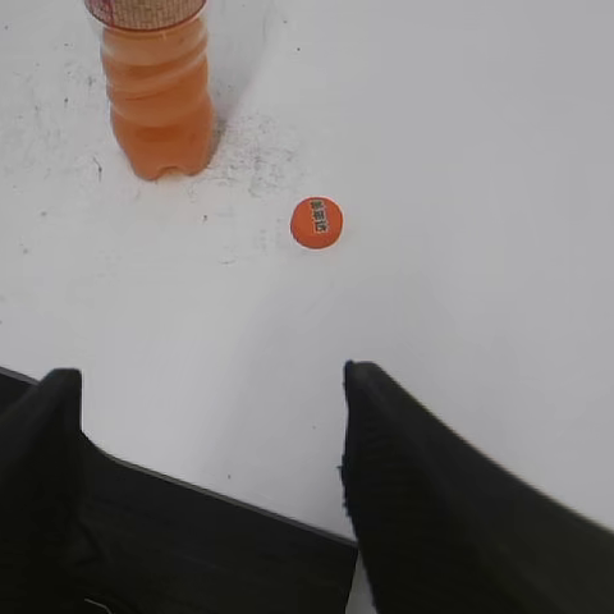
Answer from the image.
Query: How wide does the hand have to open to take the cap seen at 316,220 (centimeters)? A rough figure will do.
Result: around 3 centimeters
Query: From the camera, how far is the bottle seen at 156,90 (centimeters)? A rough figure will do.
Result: around 31 centimeters
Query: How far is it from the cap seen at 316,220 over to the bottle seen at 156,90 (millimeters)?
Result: around 111 millimeters
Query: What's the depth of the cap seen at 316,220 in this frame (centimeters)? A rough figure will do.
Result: around 35 centimeters
